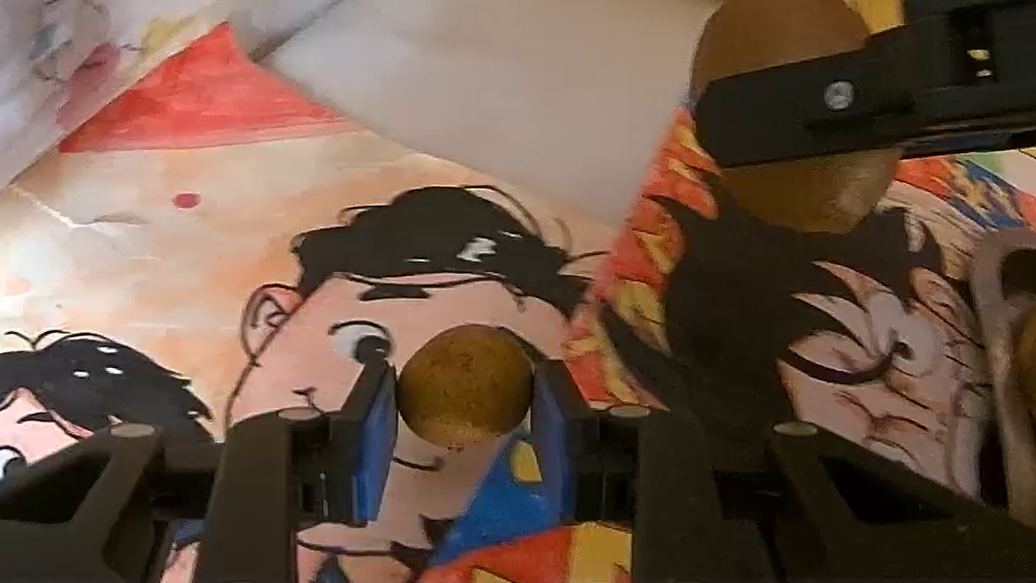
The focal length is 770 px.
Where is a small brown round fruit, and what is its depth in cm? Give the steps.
Location: (465, 390)
Opposite edges: (447, 330), (481, 442)
Apparent span = sqrt((481 - 447)**2 + (442 - 330)**2) = 117 px
True span ~ 2.3 cm
Distance from the camera = focal length * true span / apparent span = 770 * 2.3 / 117 = 15.1 cm
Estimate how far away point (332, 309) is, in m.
0.20
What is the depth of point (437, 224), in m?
0.23
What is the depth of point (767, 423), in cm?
19.0
